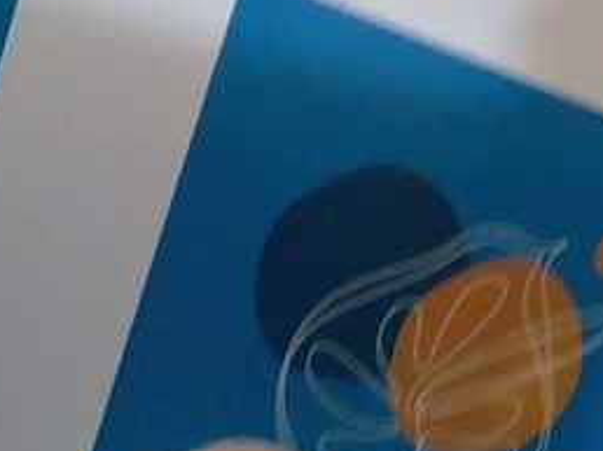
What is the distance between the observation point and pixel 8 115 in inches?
21.80

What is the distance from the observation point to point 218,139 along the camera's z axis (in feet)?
1.947

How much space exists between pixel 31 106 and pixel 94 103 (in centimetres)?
3.7

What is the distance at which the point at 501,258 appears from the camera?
0.672 m

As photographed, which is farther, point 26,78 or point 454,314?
point 454,314

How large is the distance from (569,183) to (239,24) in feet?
0.885

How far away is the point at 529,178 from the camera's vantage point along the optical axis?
0.664m

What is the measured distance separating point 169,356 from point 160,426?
51 millimetres

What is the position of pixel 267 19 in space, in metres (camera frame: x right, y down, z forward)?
(-0.021, -0.129, 0.586)

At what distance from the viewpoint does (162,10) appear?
56.7 cm

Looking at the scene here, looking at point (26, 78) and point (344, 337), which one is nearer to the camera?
point (26, 78)

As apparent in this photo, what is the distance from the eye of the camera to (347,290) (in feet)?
2.107

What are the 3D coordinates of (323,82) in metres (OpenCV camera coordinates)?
(0.015, -0.093, 0.605)

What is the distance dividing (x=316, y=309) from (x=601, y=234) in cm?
22.8

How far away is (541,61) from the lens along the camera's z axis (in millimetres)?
647

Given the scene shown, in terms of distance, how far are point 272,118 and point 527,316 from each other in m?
0.250

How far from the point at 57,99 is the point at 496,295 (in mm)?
340

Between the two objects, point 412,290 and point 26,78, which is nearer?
point 26,78

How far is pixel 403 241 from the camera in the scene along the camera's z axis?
64.7 cm

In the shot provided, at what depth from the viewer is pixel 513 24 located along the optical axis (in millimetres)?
634

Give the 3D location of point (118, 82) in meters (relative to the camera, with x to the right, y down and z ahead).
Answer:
(-0.112, -0.087, 0.568)
